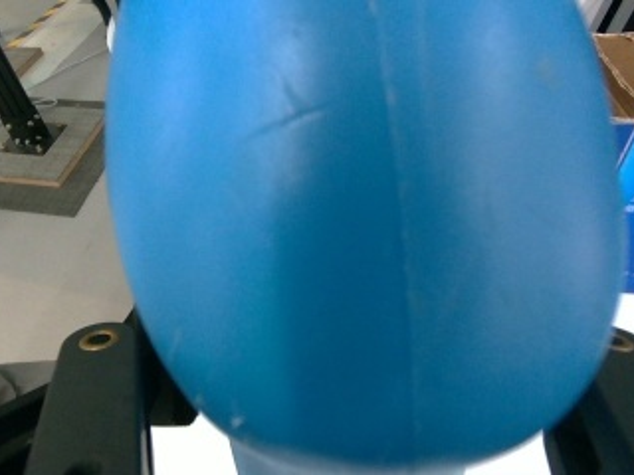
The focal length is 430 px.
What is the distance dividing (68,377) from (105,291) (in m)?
1.174

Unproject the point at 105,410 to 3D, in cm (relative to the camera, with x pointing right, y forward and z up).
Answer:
(-2.9, 5.7, -2.4)

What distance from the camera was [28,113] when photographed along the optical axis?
4.470 ft

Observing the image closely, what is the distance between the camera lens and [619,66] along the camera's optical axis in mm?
318

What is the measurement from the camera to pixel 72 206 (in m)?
1.294

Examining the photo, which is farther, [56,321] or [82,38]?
[82,38]

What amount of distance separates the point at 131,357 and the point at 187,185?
0.038 m

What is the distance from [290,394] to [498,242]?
3.0 cm

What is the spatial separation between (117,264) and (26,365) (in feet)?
2.486

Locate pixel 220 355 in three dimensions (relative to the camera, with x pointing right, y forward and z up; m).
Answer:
(-0.012, 0.053, -0.015)

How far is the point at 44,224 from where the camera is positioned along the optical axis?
4.101ft

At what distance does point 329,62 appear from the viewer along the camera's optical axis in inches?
1.72

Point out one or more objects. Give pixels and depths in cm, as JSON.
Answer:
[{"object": "bottle", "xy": [363, 226], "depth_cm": 4.7}]

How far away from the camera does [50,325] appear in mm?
1040

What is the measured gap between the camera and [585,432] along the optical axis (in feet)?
0.220

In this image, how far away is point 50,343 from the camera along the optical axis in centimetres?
100.9

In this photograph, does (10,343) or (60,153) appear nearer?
(10,343)

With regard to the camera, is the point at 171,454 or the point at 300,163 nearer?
the point at 300,163
